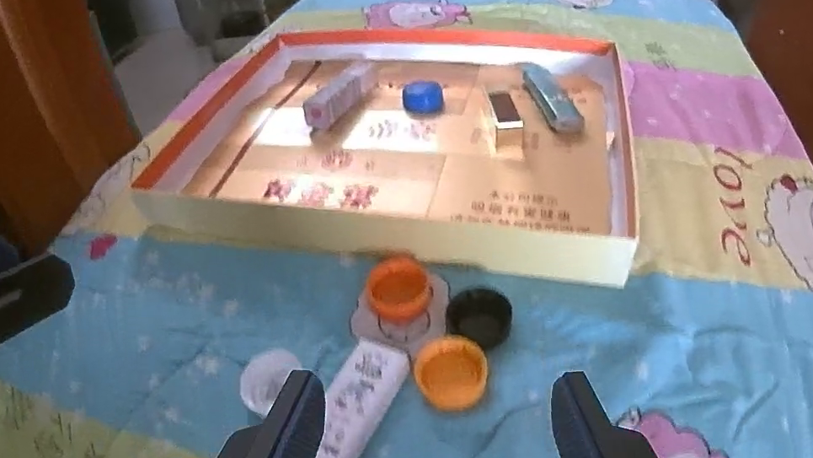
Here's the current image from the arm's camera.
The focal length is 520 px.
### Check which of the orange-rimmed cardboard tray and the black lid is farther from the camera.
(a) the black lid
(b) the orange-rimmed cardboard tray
b

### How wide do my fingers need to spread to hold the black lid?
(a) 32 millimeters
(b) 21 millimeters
a

